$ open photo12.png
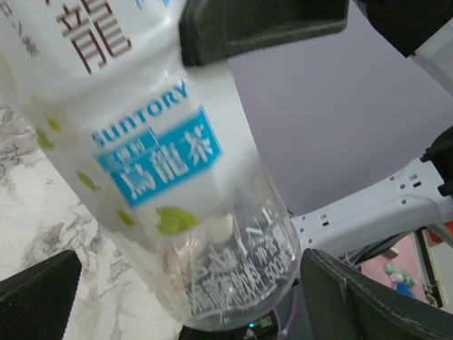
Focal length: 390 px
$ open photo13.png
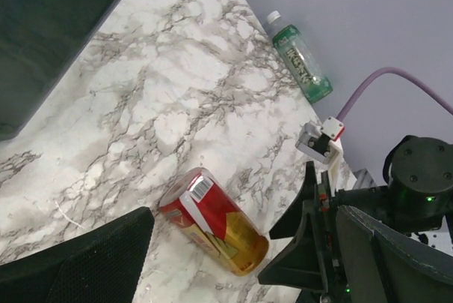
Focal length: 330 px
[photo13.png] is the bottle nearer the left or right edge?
right
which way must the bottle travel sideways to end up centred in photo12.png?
right
